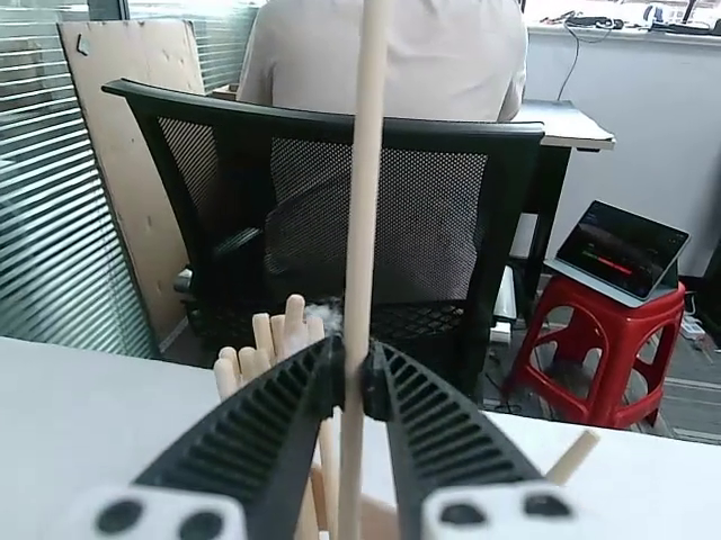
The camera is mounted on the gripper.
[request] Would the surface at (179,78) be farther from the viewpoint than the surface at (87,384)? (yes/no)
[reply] Yes
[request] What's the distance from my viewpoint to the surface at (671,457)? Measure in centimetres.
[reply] 39.6
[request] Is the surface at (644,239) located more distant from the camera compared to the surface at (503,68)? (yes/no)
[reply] Yes
